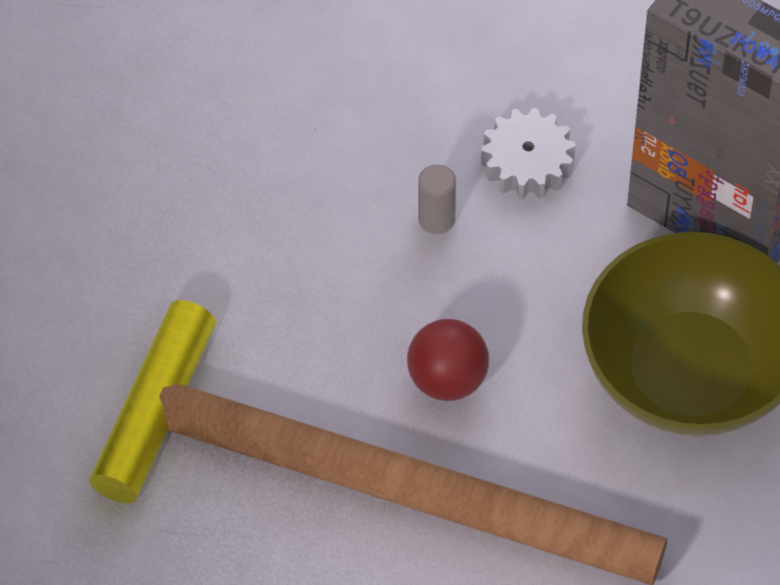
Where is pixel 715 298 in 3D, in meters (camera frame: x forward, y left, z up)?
(1.696, -0.172, -0.003)

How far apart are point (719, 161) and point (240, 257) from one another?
10.45 inches

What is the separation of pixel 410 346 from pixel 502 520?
0.352ft

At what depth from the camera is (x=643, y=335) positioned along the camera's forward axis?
1691mm

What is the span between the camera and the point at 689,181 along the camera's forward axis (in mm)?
1679

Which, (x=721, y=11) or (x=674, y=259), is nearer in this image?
(x=721, y=11)

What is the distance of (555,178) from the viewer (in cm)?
173.4

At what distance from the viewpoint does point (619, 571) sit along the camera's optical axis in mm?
1609

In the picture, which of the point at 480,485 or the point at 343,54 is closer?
the point at 480,485

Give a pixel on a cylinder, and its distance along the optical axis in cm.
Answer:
(437, 199), 169.8 cm

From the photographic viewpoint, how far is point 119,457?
163.0cm

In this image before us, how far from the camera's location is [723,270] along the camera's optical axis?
169.0cm

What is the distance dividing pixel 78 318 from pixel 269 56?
0.196 m

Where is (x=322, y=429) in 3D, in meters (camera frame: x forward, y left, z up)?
(1.645, 0.035, -0.070)

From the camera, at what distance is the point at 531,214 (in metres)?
1.735

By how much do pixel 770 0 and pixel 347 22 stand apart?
0.239 m

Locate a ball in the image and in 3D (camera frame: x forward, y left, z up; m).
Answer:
(448, 360), at (1.643, -0.030, -0.035)

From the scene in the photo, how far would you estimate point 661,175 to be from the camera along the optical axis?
1.692m
